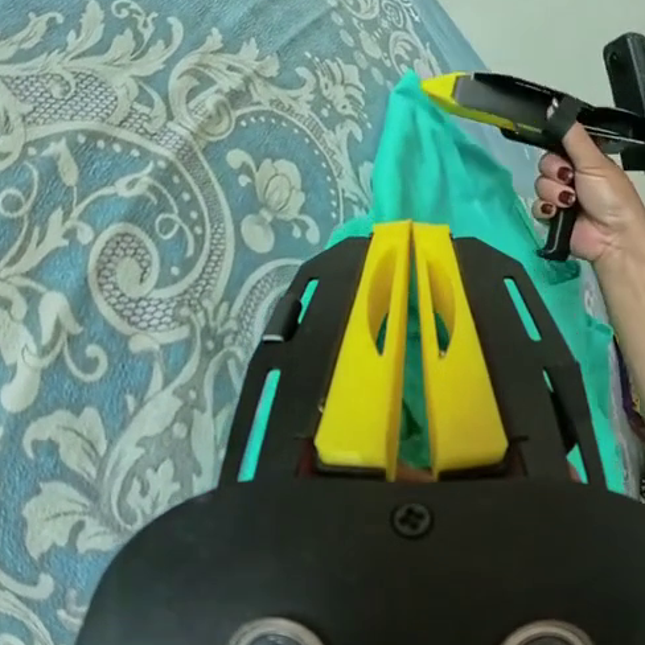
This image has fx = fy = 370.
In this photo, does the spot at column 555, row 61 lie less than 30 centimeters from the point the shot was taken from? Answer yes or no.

no

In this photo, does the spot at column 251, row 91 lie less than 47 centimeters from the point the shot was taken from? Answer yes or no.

yes

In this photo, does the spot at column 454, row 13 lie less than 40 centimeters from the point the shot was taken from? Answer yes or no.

no

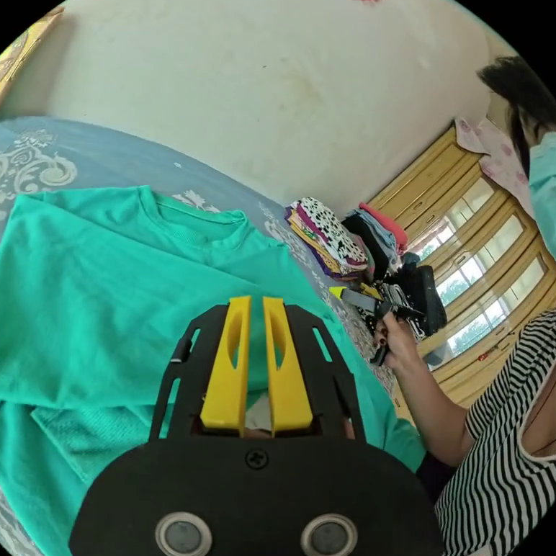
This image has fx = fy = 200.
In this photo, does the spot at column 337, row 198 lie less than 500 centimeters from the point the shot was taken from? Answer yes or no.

yes

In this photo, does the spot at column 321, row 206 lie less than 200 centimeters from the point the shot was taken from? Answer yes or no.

yes

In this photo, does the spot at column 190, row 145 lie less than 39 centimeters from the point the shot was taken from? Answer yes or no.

no

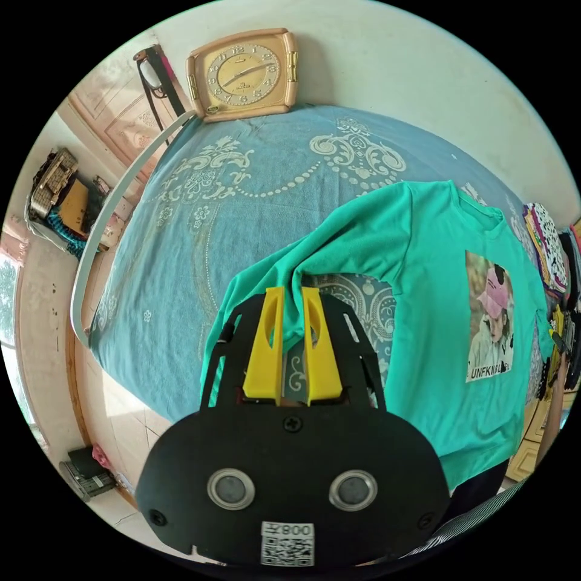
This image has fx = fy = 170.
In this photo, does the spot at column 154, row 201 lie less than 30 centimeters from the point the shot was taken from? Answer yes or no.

no

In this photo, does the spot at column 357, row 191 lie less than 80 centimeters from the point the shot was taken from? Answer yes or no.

yes

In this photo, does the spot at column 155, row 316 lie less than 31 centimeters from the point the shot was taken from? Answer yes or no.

no

